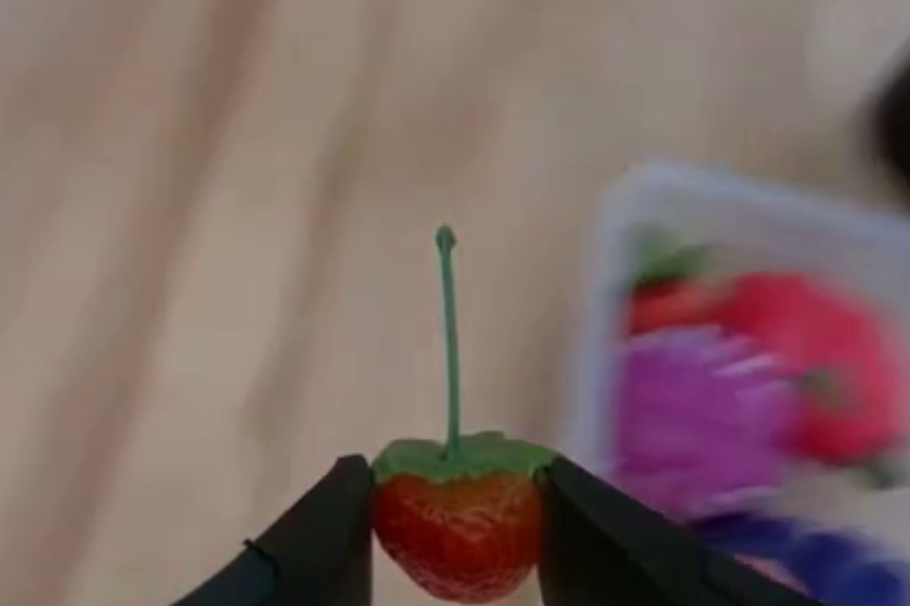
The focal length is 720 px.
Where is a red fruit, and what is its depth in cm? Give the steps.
Position in the image: (815, 327)
Endpoints: (772, 274), (896, 479)
Size in the image = √((896 − 772)² + (479 − 274)²) = 240 px
Real size ≈ 7.2 cm
Depth = focal length × real size / size in the image = 720 × 7.2 / 240 = 21.6 cm
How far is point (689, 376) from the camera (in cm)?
19.7
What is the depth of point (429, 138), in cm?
27.0
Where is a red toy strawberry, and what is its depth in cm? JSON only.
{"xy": [456, 507], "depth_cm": 9.7}
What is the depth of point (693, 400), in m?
0.195
